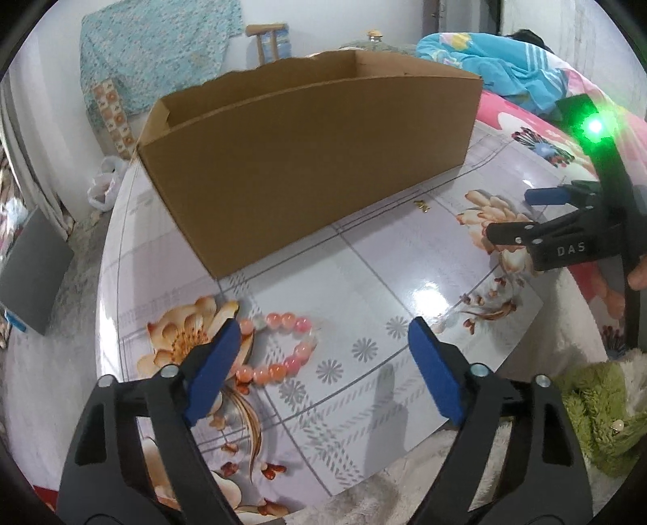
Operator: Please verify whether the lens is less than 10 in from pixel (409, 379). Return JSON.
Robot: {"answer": true}
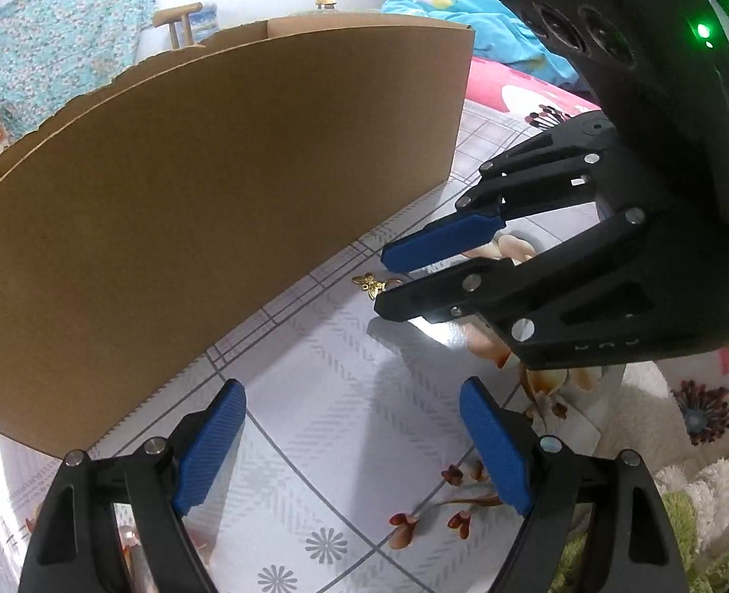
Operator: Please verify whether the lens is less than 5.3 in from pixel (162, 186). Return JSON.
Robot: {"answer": true}
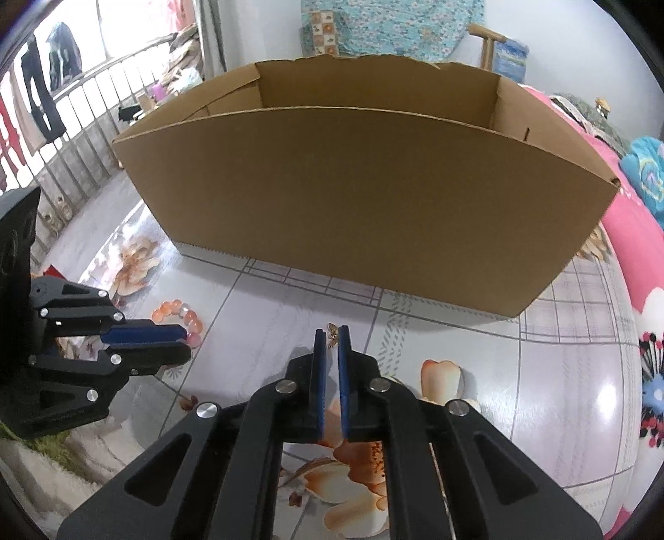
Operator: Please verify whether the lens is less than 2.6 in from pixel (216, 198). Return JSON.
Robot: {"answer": false}
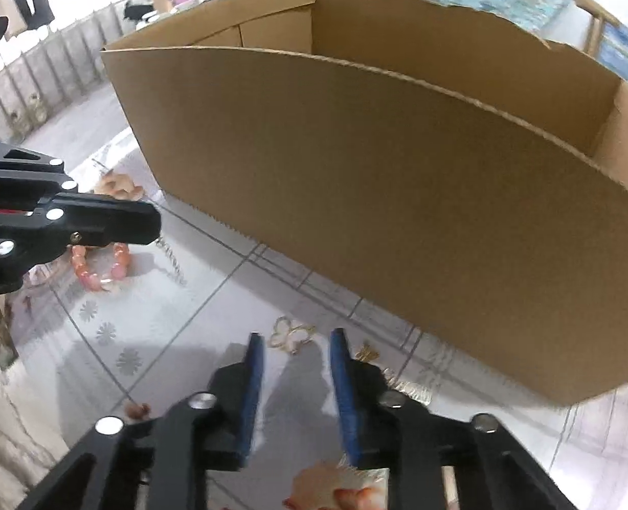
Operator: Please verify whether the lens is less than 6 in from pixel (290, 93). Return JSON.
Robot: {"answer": true}
